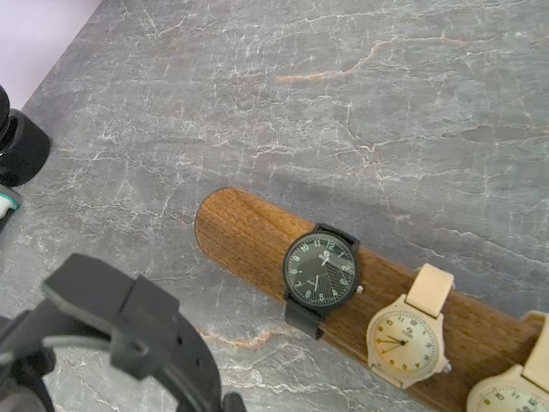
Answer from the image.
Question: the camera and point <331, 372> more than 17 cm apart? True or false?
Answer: True

